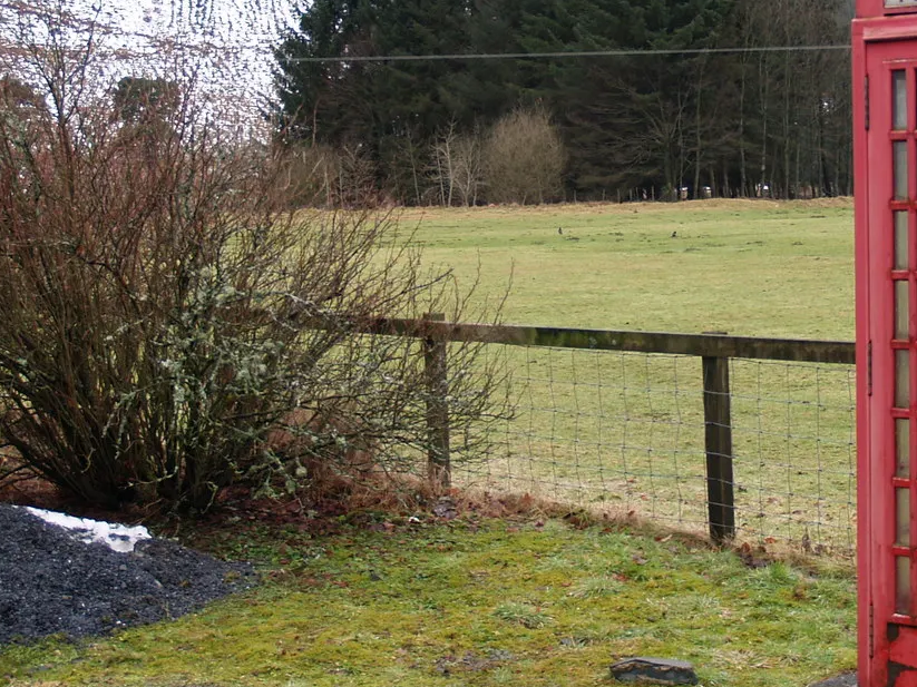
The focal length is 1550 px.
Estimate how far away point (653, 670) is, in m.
5.406
